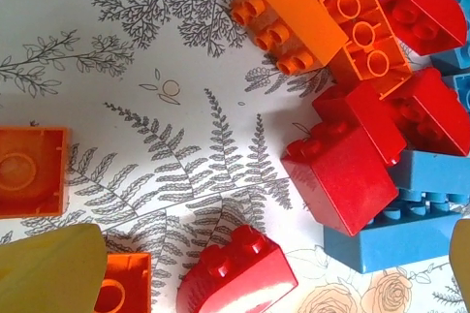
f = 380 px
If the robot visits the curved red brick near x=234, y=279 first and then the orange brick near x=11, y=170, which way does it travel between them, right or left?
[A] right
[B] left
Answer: B
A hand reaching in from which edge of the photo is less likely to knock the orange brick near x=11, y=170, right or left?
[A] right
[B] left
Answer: A
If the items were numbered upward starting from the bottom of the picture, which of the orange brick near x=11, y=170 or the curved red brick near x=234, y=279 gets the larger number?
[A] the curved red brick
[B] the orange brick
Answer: B
